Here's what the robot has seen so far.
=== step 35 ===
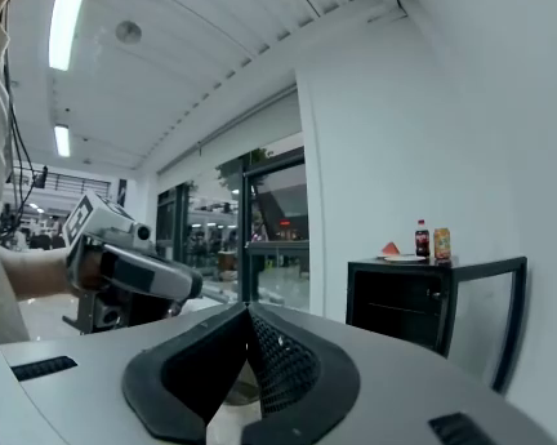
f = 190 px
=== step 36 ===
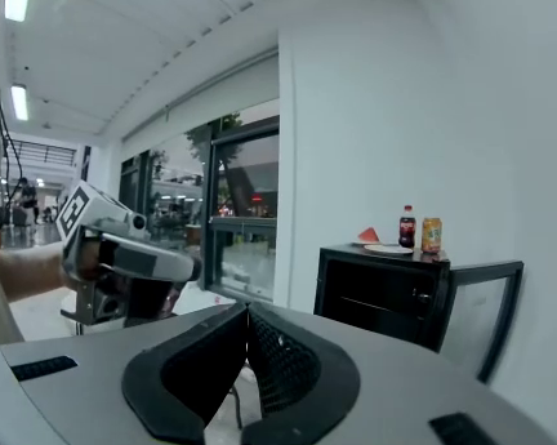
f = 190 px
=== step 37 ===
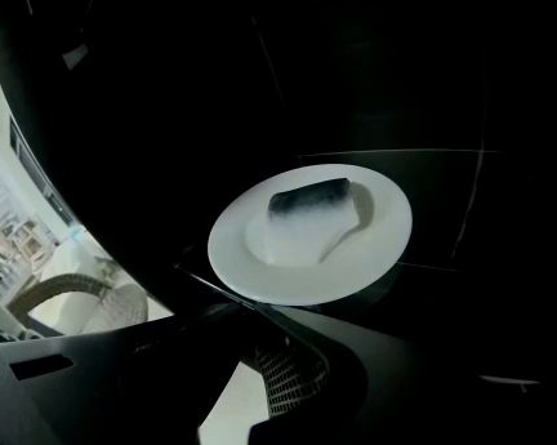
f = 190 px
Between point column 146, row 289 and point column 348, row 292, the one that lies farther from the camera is point column 146, row 289.
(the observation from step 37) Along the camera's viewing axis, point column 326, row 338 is 0.07 meters out.
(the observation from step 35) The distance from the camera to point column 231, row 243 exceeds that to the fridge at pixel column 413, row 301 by 1.49 meters.
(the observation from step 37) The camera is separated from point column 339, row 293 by 0.11 meters.
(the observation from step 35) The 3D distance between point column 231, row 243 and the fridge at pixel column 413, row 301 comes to 1.80 meters.
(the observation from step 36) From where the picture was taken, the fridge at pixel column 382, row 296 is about 0.58 meters away.
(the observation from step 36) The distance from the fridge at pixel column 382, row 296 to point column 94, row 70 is 3.25 meters.
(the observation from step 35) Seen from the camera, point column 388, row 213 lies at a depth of 1.01 meters.
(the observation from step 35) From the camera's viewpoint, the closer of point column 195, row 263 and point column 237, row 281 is point column 237, row 281.
